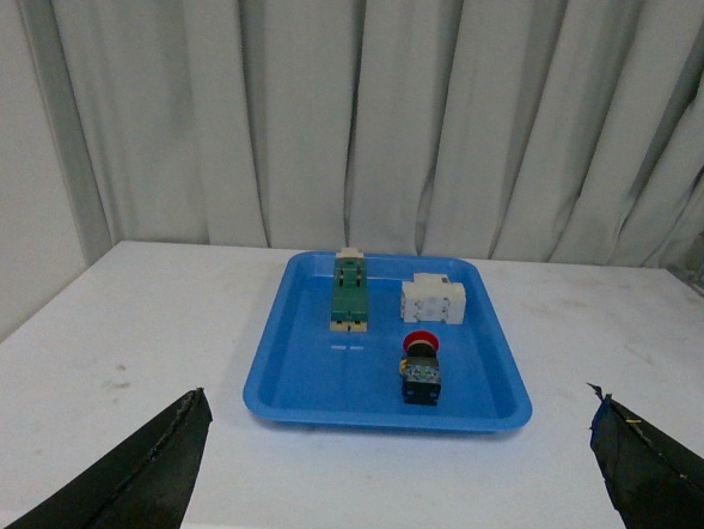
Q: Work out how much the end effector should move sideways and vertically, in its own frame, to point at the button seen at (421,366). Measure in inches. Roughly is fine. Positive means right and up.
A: [2, -9]
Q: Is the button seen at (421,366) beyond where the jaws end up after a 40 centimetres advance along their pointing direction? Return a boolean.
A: false
